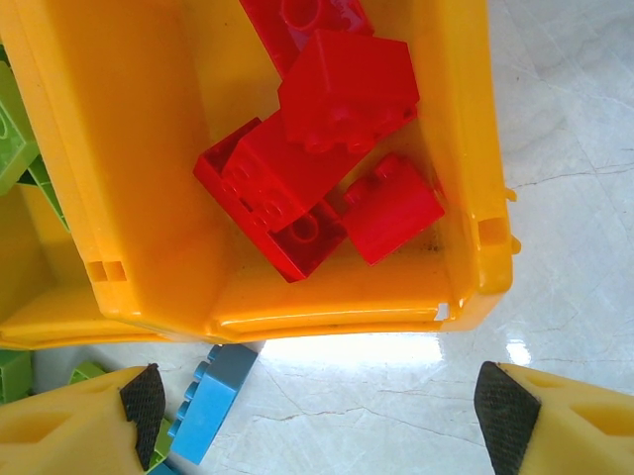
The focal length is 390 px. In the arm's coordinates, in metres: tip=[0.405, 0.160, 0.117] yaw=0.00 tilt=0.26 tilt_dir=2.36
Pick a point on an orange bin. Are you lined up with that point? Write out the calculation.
Orange bin: at (130, 178)
Where the gripper would land: (350, 275)
Gap right in the picture ≈ -0.069 m
Gap up in the picture ≈ 0.044 m
Picture right, in the arm's axes = (cos(yaw), sin(yaw)) = (cos(0.00), sin(0.00)) = (1.000, 0.000)
Picture up, in the arm's axes = (-sin(yaw), cos(yaw)) = (0.000, 1.000)
Move = gap right × picture right + gap up × picture up = -0.069 × (1.000, 0.000) + 0.044 × (0.000, 1.000) = (-0.069, 0.044) m
Goal = tip + move = (0.405, 0.160) + (-0.069, 0.044) = (0.336, 0.204) m
Distance to move = √((-0.069)² + 0.044²) = 0.082 m
Lined up (within 0.02 m)? 0.082 ≥ 0.02, so no
